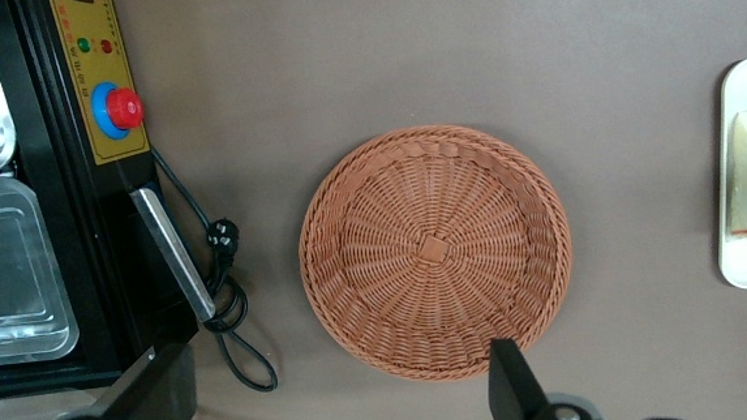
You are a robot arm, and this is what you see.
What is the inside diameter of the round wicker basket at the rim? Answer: 27.5 cm
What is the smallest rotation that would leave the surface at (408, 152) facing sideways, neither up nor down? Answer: 41 degrees
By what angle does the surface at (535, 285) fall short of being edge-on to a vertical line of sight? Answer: 34 degrees
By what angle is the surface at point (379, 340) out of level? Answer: 55 degrees
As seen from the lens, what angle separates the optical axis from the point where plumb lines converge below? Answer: 17 degrees
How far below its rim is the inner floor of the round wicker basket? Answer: 4.5 cm
